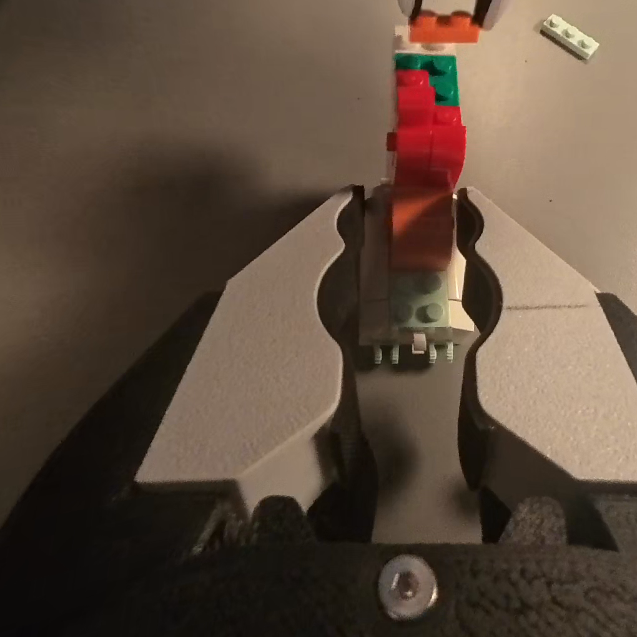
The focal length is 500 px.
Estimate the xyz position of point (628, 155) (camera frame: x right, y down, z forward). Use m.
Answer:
(0.120, -0.063, 0.167)

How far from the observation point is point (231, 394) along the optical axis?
8.2 cm

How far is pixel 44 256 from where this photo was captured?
0.172 m

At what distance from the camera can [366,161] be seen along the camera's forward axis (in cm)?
17.3

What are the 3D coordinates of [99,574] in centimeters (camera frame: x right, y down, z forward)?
(-2.2, 2.6, 6.6)

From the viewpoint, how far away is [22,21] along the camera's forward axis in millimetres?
196

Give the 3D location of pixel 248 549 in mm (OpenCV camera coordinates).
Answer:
(-6, 23, 60)

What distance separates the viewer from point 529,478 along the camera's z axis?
0.068 metres

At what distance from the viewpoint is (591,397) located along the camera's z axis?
7.1 centimetres

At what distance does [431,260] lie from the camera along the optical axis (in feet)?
0.423

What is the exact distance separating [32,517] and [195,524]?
0.066 feet

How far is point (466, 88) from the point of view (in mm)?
179

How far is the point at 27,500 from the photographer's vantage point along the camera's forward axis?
74 millimetres
